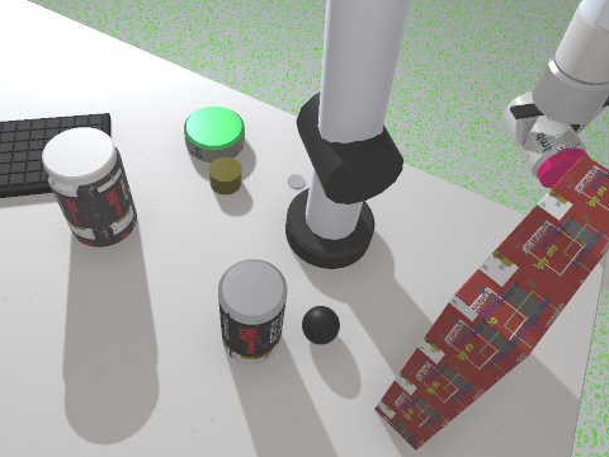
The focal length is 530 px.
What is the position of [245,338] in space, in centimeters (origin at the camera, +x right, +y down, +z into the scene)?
(-5.8, 10.7, 52.5)

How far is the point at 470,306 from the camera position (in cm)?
34.7

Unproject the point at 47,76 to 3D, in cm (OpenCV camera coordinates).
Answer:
(-40.0, -23.6, 80.9)

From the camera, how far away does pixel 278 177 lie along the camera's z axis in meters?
0.740

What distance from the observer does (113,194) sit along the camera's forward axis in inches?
23.10

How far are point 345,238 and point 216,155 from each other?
0.219 meters

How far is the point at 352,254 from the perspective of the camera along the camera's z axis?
644mm

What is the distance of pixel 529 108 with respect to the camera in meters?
0.620

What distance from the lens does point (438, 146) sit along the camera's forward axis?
2.043m

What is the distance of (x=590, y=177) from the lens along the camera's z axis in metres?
0.421

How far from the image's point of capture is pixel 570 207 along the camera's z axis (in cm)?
40.2

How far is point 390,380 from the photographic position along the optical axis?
595 mm

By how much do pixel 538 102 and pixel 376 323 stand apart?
320 mm

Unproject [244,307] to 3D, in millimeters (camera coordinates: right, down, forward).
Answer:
(-56, 73, 494)
